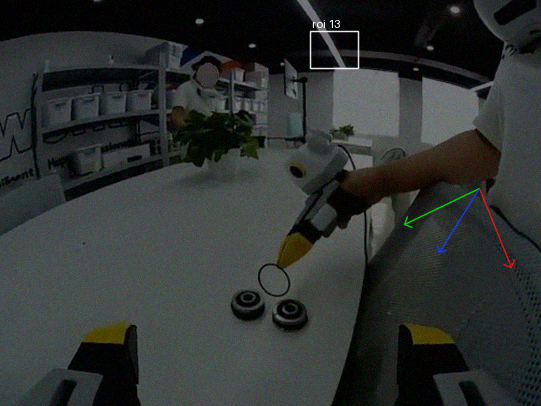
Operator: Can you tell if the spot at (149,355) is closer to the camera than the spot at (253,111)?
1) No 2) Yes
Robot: 2)
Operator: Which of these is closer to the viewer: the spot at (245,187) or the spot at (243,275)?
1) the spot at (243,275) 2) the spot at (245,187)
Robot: 1)
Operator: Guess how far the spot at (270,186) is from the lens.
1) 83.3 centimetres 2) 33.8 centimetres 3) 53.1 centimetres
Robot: 1)
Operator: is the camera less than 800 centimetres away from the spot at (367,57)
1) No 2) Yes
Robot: 2)
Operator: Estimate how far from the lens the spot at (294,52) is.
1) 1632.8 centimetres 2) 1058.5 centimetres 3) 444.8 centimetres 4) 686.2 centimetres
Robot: 3)
